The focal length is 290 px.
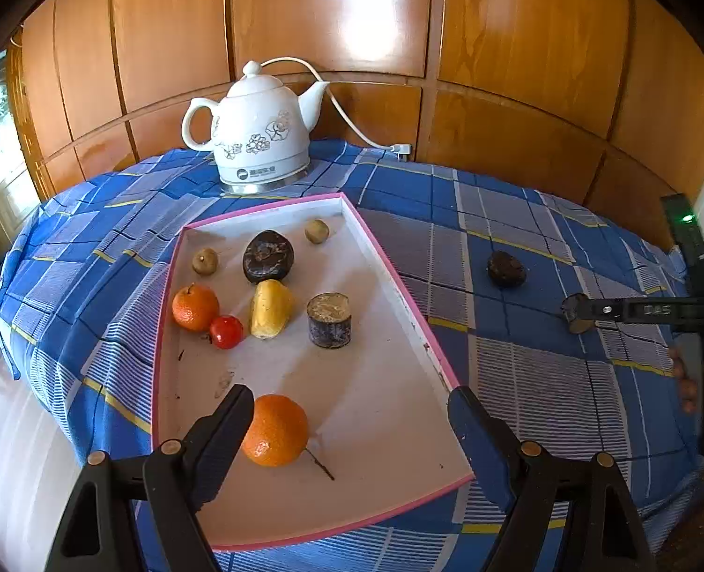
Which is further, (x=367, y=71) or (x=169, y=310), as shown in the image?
(x=367, y=71)

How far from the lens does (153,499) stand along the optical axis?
4.2 cm

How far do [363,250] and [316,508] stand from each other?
0.729 feet

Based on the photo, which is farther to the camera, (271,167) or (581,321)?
(271,167)

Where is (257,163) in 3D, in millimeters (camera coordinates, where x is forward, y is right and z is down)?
(359, -130, -172)

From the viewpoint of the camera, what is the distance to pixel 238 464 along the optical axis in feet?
0.467

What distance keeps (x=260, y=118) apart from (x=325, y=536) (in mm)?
424

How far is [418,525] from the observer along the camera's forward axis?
0.122 m

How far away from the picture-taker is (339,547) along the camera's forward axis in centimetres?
11.5

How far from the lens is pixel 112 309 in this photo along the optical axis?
0.225 metres

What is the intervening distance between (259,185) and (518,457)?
419 mm

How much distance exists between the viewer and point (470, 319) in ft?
0.770

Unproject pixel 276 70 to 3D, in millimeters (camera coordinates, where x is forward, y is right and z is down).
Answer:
(425, -142, -418)

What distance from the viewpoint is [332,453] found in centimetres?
15.2

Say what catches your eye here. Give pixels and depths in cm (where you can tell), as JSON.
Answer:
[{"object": "red tomato-like fruit", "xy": [226, 330], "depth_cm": 19.0}, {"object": "large orange", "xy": [275, 429], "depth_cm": 12.8}, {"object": "wooden wall panels", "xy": [517, 67]}, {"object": "pink-rimmed tray", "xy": [396, 283], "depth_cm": 21.9}, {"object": "dark round fruit", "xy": [268, 256], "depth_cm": 24.0}, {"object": "yellow fruit", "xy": [270, 308], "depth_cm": 19.8}]

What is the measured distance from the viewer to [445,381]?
0.166 metres

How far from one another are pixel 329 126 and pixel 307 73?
12.2 centimetres

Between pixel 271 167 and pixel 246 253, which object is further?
pixel 271 167
